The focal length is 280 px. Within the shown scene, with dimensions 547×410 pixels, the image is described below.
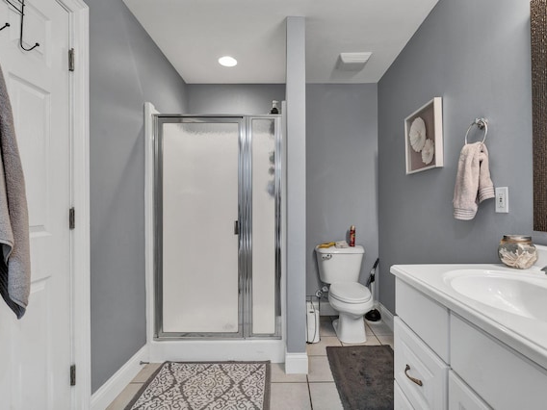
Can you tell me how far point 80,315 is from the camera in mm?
1459

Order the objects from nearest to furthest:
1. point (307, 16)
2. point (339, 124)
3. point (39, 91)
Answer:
1. point (39, 91)
2. point (307, 16)
3. point (339, 124)

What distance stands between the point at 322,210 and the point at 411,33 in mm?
1693

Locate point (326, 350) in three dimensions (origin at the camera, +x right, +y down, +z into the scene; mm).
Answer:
(424, 1152, 2232)

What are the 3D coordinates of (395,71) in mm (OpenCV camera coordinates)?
(1102, -1204, 2534)

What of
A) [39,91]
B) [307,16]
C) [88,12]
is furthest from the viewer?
[307,16]

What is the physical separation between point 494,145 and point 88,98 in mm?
2046

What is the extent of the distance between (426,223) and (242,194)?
53.4 inches

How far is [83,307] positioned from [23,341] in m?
0.30

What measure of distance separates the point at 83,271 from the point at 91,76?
1029 millimetres

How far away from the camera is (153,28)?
2122 millimetres

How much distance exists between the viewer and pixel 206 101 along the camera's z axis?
313 cm

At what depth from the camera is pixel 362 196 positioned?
2.97 m

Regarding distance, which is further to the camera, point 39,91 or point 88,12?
point 88,12

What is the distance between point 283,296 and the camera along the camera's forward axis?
2.10 metres

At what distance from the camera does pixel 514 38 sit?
3.92 ft

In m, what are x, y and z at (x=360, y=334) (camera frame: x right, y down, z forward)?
(0.73, 1.08, 2.35)

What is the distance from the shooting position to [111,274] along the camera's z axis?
1721mm

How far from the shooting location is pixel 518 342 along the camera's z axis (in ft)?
1.65

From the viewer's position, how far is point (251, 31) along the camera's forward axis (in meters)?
2.12

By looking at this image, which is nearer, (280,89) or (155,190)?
(155,190)

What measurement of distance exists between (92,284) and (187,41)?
190cm

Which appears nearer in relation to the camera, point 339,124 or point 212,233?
point 212,233
